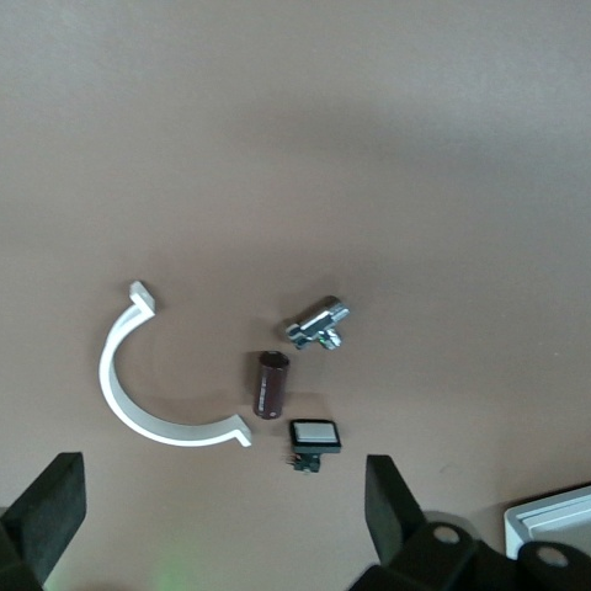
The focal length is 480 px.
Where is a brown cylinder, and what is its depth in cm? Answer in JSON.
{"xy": [273, 363], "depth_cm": 44.5}
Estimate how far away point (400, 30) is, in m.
0.35
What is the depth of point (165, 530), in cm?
55.7
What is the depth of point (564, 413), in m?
0.53
